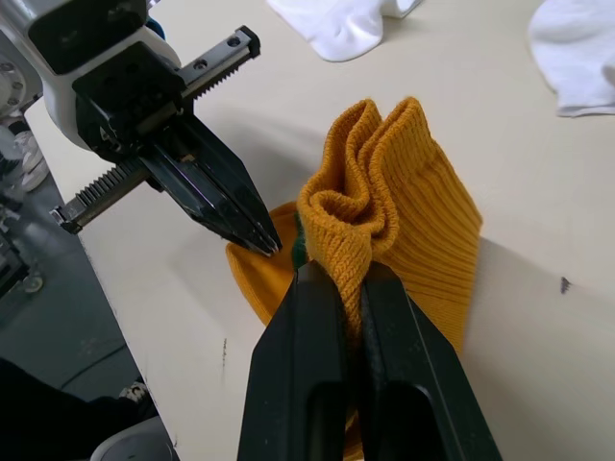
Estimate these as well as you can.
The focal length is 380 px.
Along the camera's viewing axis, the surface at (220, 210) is 16 cm out.
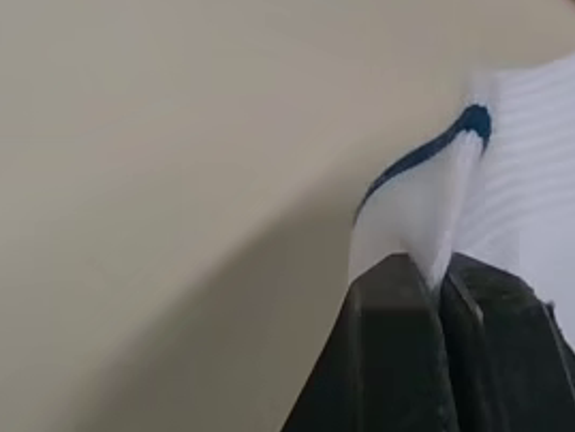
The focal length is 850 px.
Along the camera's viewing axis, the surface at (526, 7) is 39 cm out.
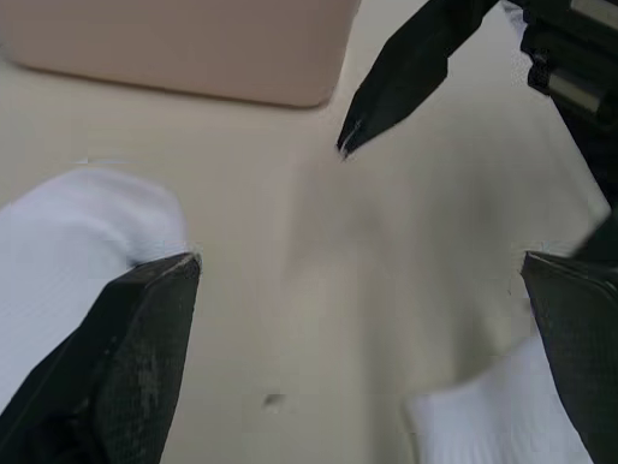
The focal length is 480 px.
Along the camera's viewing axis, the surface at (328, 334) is 18 cm out.
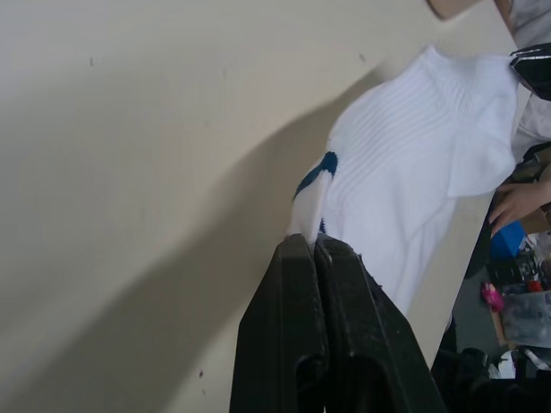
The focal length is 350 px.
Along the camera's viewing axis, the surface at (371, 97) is 15 cm out.
